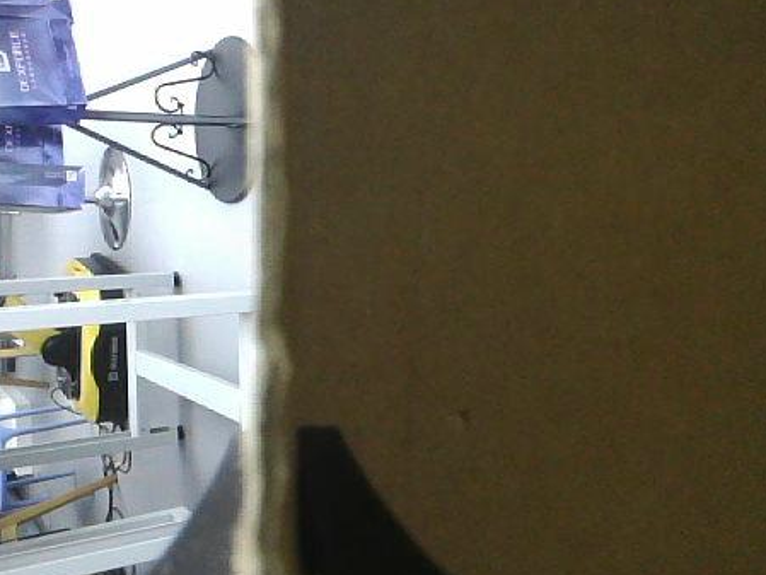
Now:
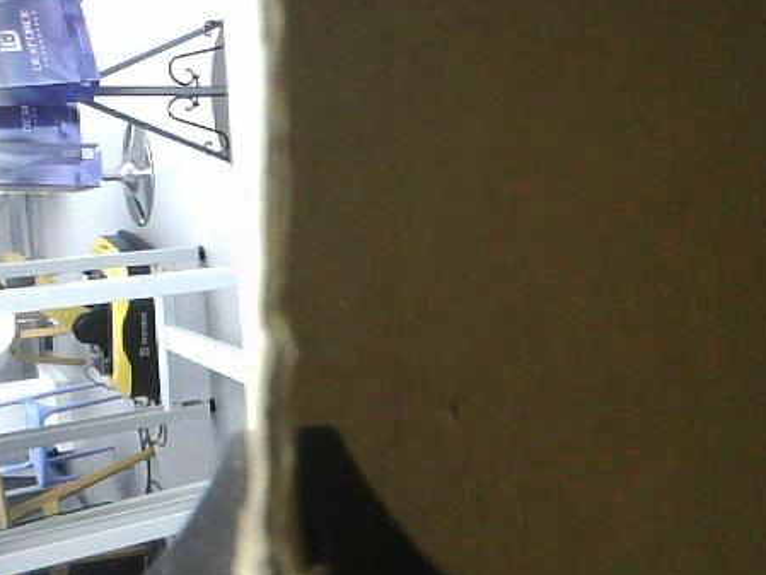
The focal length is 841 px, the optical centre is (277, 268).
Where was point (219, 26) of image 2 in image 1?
[205, 57]
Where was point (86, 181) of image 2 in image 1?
[68, 203]
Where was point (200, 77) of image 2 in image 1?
[185, 106]
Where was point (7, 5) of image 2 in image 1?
out of view
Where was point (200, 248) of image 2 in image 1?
[175, 274]
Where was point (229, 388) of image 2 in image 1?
[199, 415]
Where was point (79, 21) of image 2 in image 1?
[68, 45]
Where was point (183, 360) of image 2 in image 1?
[154, 386]
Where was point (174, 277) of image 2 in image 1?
[148, 302]
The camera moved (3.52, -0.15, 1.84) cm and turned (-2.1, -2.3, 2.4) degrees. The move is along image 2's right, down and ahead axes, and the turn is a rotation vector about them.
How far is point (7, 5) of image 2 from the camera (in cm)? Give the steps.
In image 1: out of view, so can't triangulate
Depth by eye ≈ 244.2 cm
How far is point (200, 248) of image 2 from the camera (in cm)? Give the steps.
In image 1: (175, 274)
Lens distortion: small
Without the rotation = (175, 274) rotated by (2.1, 2.3, -2.4) degrees = (209, 247)
Disparity in x = 209 - 200 = 9 px, too small to triangulate
Depth by eye ≈ 345.9 cm
